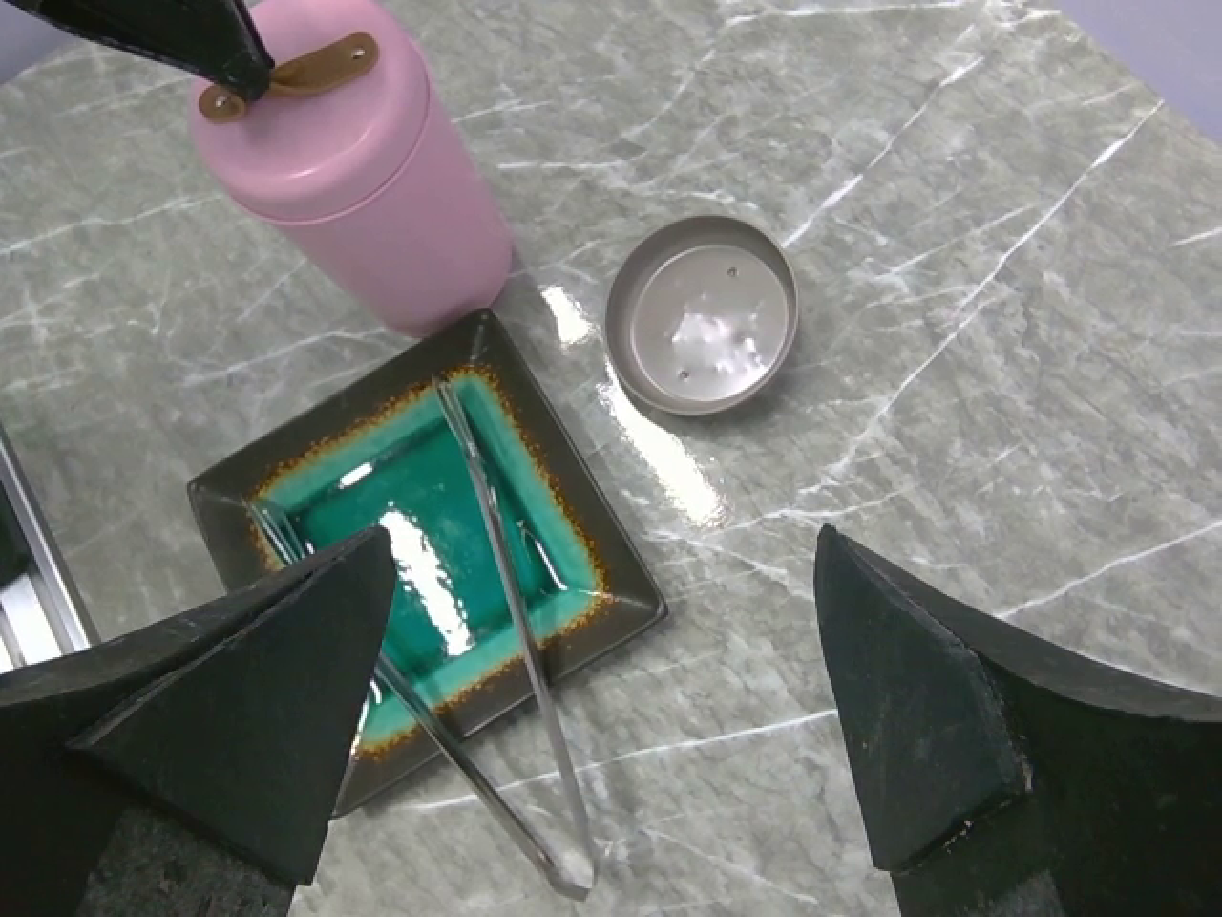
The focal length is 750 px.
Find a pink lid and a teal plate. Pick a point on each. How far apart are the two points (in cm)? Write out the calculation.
Pink lid: at (302, 157), depth ≈ 31.0 cm
Teal plate: at (367, 459), depth ≈ 43.7 cm
Offset in the image plane ≈ 12.7 cm
Depth offset = 43.7 − 31.0 = 12.7 cm
Straight-line distance = √(offset in the image plane² + depth offset²) = √(12.7² + 12.7²) = 18.0 cm
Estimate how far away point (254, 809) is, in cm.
9.6
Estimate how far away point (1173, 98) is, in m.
0.437
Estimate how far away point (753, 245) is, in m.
0.415
